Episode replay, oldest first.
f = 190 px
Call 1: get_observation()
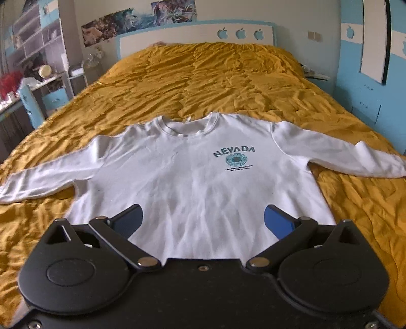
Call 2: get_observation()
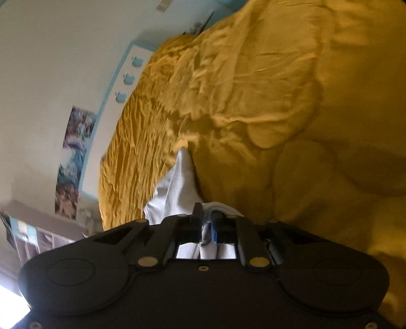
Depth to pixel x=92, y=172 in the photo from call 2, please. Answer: 1.61 metres.
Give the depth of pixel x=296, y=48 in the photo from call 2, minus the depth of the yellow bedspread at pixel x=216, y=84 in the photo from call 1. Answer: -0.80 metres.
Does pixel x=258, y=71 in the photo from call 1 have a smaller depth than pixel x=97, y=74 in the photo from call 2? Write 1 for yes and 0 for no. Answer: 1
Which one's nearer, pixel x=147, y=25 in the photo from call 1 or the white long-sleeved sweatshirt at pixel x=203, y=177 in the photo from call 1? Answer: The white long-sleeved sweatshirt at pixel x=203, y=177 in the photo from call 1.
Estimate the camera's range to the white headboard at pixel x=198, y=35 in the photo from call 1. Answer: 1.45 metres.
